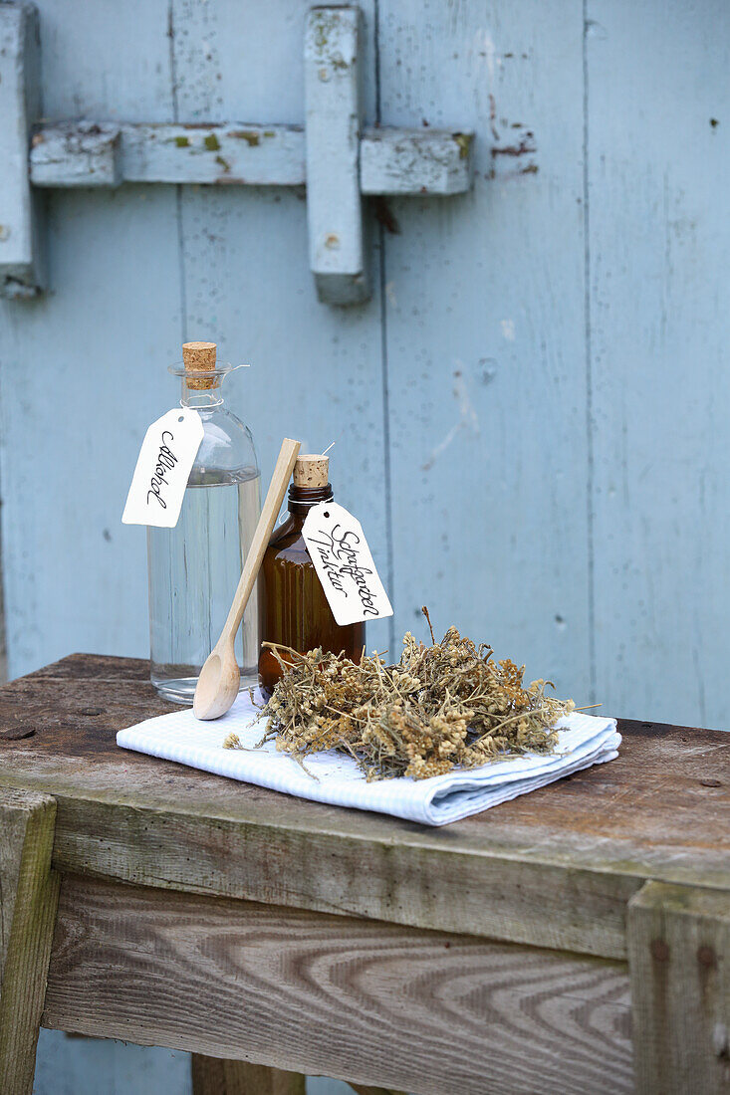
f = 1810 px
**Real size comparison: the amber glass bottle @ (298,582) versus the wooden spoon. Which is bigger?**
the wooden spoon

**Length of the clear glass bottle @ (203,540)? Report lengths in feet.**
~0.9 feet

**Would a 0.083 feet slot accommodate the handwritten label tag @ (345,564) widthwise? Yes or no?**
no

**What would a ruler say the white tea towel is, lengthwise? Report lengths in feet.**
~1.0 feet

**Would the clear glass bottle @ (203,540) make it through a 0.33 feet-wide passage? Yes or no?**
yes

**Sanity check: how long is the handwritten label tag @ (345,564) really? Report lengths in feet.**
~0.3 feet

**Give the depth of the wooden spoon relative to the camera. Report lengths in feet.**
~4.0 feet

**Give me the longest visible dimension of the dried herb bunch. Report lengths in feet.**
~0.7 feet

